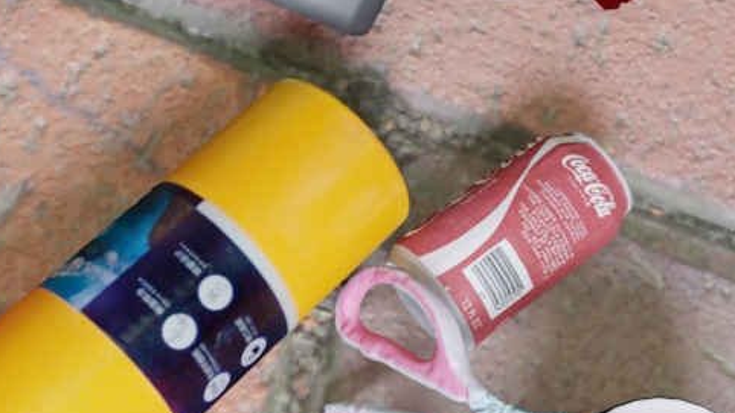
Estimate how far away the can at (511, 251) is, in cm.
57.7
